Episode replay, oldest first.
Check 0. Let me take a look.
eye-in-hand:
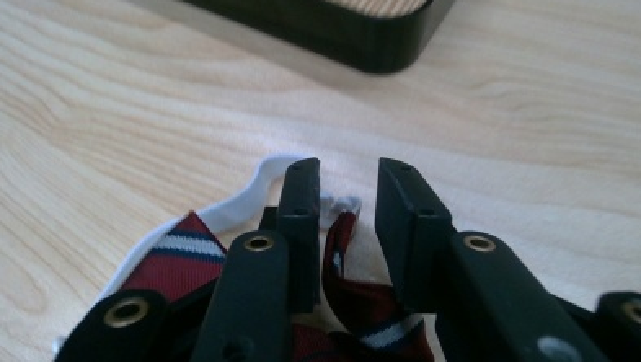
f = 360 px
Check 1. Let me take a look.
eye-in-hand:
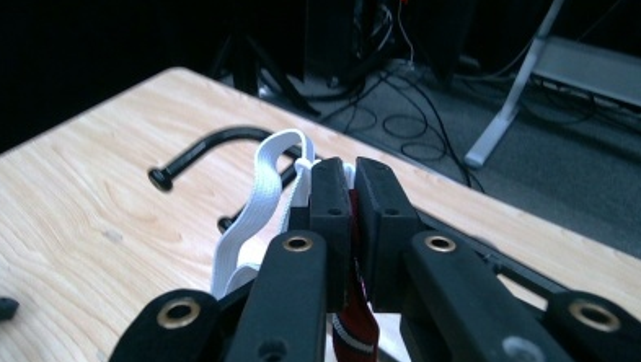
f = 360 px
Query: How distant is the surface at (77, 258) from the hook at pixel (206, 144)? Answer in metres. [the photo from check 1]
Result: 0.269 meters
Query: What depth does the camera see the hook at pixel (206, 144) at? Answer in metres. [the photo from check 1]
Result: 0.175 meters
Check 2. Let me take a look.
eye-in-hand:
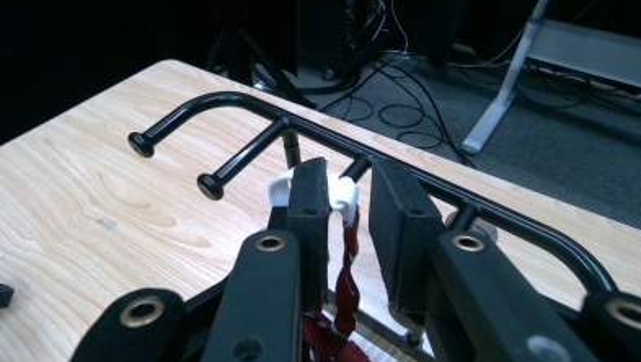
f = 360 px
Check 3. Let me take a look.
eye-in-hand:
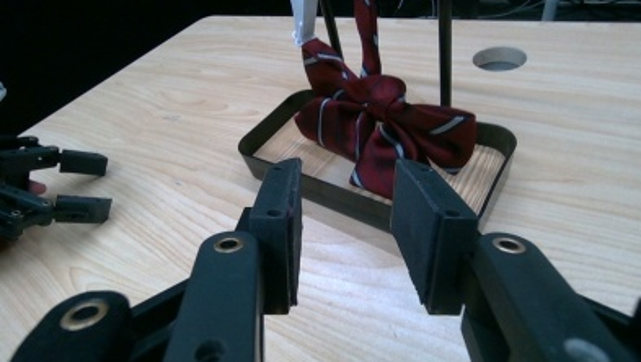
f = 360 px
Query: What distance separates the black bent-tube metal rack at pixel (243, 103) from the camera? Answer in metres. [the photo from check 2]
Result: 0.178 meters
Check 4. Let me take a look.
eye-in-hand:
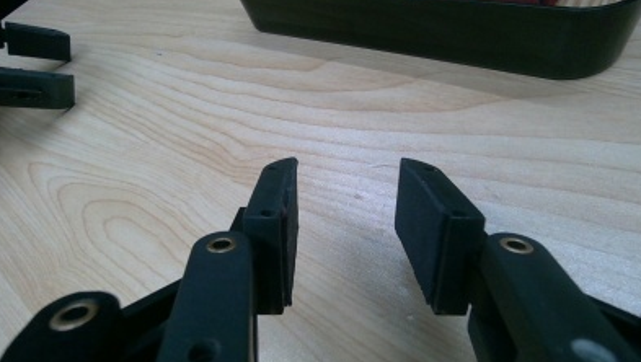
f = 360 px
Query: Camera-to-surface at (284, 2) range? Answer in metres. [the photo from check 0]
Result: 0.142 meters
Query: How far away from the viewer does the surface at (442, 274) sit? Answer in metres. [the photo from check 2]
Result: 0.067 meters
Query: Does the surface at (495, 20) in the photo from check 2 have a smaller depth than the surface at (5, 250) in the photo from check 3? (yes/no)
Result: no
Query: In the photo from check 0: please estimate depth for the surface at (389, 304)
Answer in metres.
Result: 0.085 meters
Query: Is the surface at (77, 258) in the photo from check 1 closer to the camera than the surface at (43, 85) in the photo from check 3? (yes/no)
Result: yes
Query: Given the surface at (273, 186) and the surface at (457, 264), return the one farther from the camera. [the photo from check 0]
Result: the surface at (273, 186)
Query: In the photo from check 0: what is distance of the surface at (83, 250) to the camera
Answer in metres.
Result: 0.127 meters
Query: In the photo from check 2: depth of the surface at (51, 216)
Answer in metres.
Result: 0.374 meters
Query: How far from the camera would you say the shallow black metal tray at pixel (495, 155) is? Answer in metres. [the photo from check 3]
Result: 0.253 meters
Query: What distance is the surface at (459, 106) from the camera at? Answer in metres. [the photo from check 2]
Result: 1.527 meters
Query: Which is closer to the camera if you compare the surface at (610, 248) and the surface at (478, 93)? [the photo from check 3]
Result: the surface at (610, 248)
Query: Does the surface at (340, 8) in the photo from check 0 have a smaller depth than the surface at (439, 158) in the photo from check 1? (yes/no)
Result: yes
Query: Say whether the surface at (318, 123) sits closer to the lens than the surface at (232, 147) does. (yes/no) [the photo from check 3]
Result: yes
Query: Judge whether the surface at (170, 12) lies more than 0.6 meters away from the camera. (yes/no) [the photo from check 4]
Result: no
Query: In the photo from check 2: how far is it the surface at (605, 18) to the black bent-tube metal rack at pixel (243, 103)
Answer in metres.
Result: 1.728 meters
